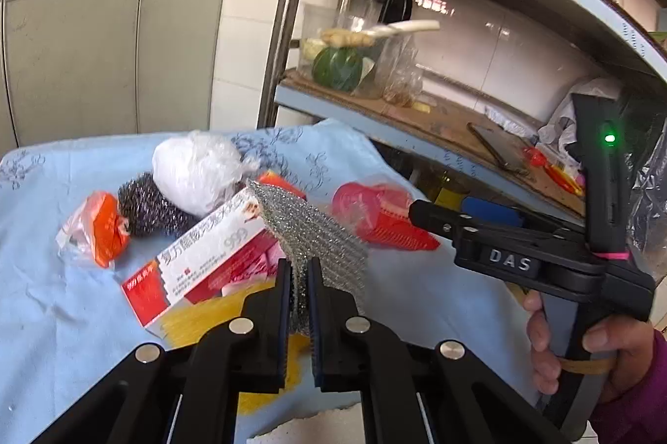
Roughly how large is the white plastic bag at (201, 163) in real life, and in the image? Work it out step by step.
Real size ≈ 6.0 cm
Edge pixels: (167, 198), (227, 138)
Apparent size = √((227 - 167)² + (198 - 138)²) = 85 px
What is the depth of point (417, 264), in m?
0.27
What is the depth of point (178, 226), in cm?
23.1
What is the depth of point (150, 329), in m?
0.15
